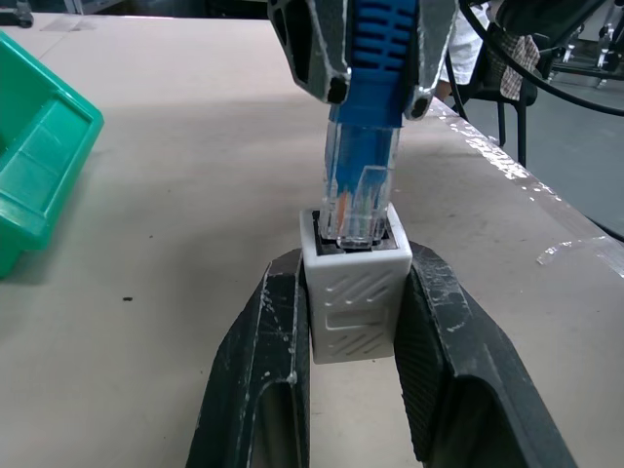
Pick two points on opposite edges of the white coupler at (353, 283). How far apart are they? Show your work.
Physical size ≈ 2.0 cm
Endpoints: (307, 287), (405, 279)
Apparent size = √((405 - 307)² + (287 - 279)²) = 98 px
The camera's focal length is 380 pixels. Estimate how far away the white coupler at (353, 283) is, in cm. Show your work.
Distance = focal length · physical size / apparent size = 380 · 2.0 / 98 = 7.8 cm
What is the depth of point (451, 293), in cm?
7.0
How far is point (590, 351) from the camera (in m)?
0.145
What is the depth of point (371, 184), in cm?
7.3
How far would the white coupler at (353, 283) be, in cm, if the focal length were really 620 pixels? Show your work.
Distance = focal length · physical size / apparent size = 620 · 2.0 / 98 = 12.7 cm
